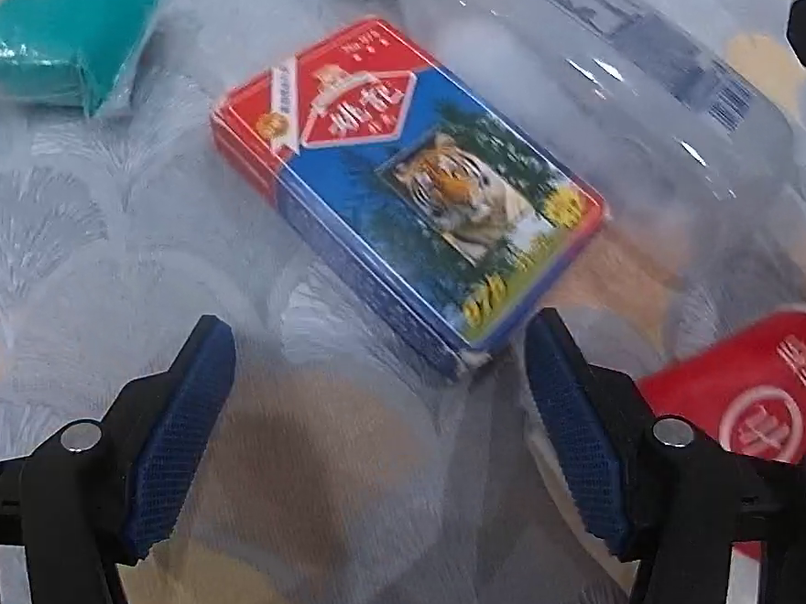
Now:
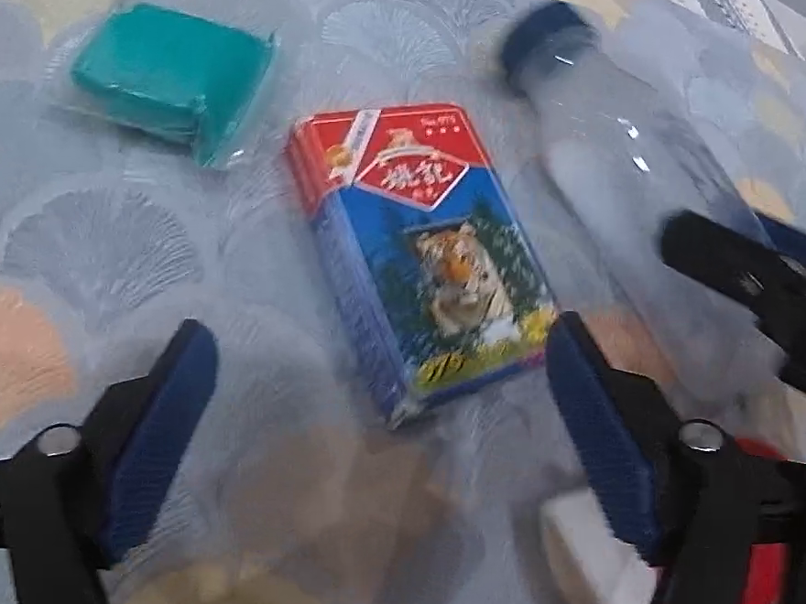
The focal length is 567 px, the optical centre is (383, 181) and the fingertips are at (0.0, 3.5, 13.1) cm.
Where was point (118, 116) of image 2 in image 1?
[15, 94]
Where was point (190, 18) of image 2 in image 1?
out of view
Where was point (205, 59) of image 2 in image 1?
[85, 15]
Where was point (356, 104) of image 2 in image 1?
[268, 54]
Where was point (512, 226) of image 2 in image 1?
[488, 116]
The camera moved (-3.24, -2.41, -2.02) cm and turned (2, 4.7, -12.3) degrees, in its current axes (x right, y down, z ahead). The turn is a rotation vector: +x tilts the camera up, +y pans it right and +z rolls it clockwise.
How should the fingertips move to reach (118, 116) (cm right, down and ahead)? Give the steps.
In image 1: (15, 94)
Lens distortion: too large to triangulate
Depth ≈ 14.7 cm
Right of the camera ≈ -7.5 cm
Down from the camera ≈ -1.8 cm
From the fingertips = (right, down, depth) − fingertips = (-7.5, -1.8, 14.7) − (0.0, 3.5, 13.1) = (-7.5, -5.3, 1.6) cm
If I closed now, would that point be between the fingertips? no
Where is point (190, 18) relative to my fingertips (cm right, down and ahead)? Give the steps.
In image 1: out of view, so can't triangulate
Depth ≈ 15.8 cm
Right of the camera ≈ -5.8 cm
Down from the camera ≈ -4.9 cm
From the fingertips = (right, down, depth) − fingertips = (-5.8, -4.9, 15.8) − (0.0, 3.5, 13.1) = (-5.8, -8.4, 2.7) cm
If I closed now, would that point be between the fingertips? no
